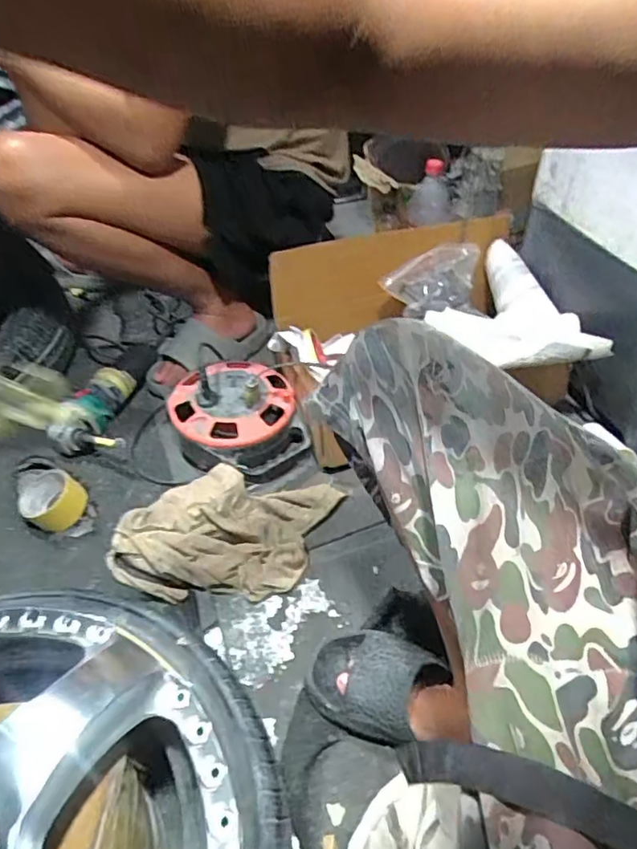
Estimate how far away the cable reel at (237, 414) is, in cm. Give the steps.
Endpoints: (169, 421), (299, 421)
Actual size ≈ 21.6 cm
Apparent size = 299 - 169 = 130 px
Focal length ≈ 560 px
Depth = focal length × actual size / apparent size = 560 × 21.6 / 130 = 93.0 cm
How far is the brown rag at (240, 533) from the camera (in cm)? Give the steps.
Endpoints: (116, 523), (308, 559)
Actual size ≈ 28.5 cm
Apparent size = √((308 - 116)² + (559 - 523)²) = 195 px
Depth = focal length × actual size / apparent size = 560 × 28.5 / 195 = 81.8 cm
